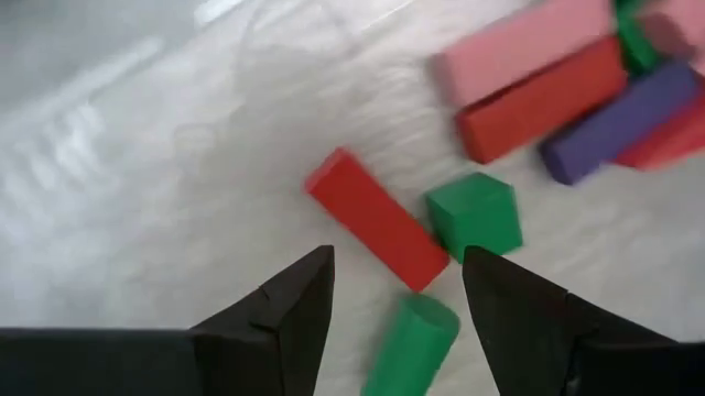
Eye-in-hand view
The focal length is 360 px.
The picture puts the surface at x=426, y=367 at a depth of 17.0 cm.
The distance separating the surface at x=646, y=278 and the surface at x=323, y=123 is roughly 22.8 cm.
The camera is separated from the surface at x=115, y=61 by 13.0 cm.
In the real scene, the surface at x=22, y=240 and the surface at x=115, y=61 are separated by 8.3 cm, point to point.
The surface at x=646, y=278 sits 22.5 cm from the camera.
